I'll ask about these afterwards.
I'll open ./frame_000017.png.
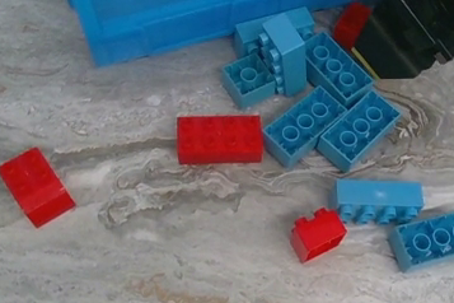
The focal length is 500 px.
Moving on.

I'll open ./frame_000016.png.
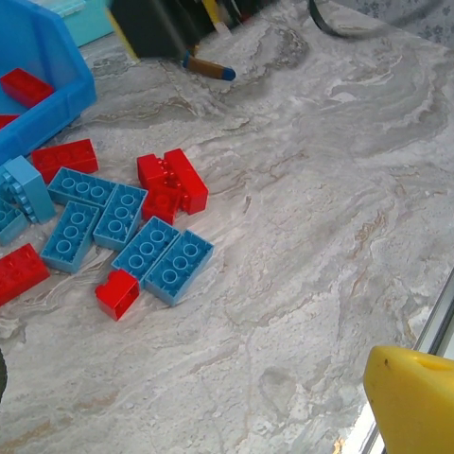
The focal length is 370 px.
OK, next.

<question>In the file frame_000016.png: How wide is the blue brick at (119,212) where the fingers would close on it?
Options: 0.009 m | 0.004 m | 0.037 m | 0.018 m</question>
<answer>0.037 m</answer>
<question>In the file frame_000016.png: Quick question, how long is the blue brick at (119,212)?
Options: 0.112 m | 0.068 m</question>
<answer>0.068 m</answer>
